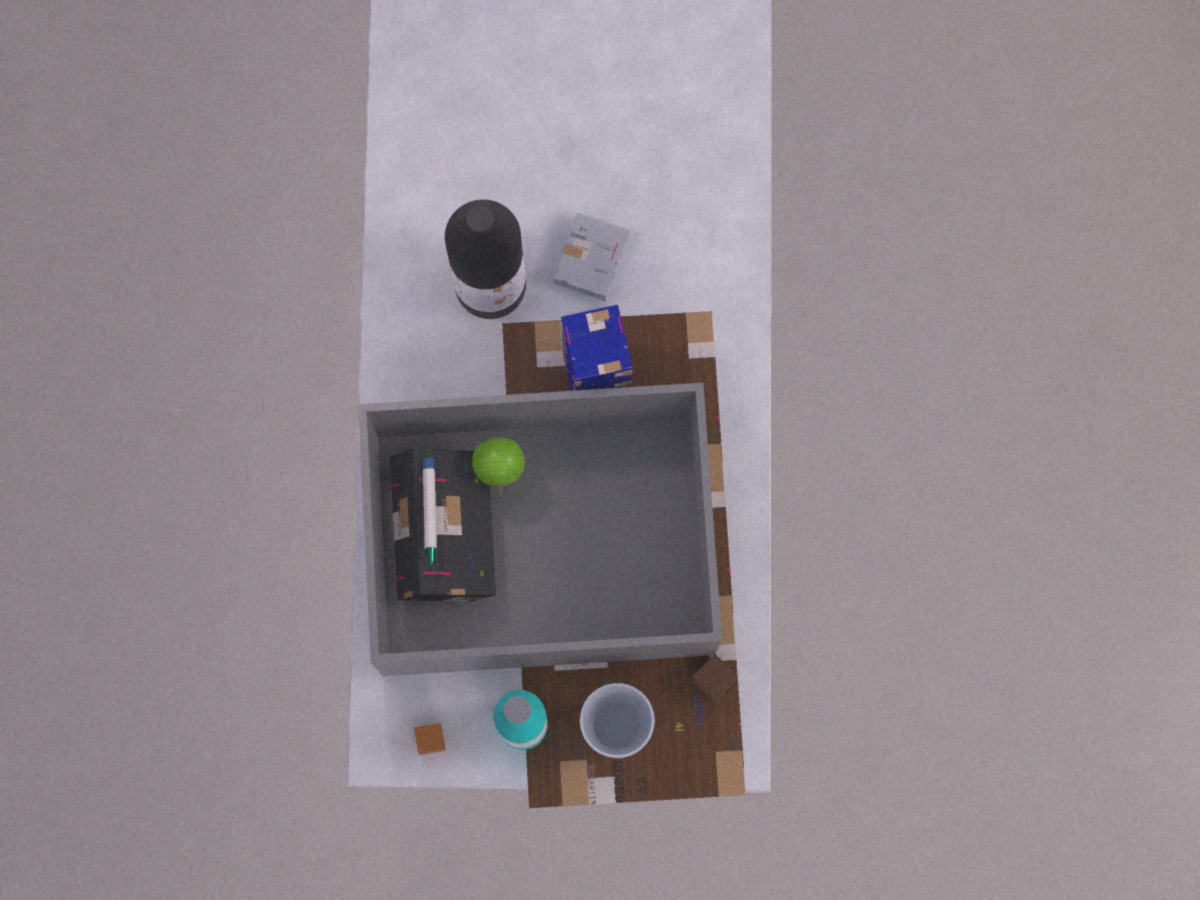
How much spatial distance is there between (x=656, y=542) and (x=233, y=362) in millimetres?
1121

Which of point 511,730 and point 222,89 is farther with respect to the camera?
point 222,89

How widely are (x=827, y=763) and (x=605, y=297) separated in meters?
1.054

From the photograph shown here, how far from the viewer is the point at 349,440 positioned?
404.1 centimetres

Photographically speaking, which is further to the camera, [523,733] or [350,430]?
[350,430]

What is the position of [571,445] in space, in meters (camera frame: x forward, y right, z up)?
(3.193, -0.035, 0.005)

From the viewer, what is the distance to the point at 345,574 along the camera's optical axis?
400.5cm

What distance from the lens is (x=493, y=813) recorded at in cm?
394.3

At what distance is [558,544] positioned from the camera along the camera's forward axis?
10.407 ft

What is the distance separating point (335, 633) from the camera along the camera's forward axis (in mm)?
3989

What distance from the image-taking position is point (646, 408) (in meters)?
3.122

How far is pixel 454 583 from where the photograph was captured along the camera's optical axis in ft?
10.124

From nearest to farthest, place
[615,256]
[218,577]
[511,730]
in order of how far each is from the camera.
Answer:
[511,730] → [615,256] → [218,577]

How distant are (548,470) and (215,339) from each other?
1048mm

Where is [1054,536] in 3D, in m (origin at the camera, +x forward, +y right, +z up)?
(4.019, 0.696, -0.133)

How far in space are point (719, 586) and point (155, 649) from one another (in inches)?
45.89

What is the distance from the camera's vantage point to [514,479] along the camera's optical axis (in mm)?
3102

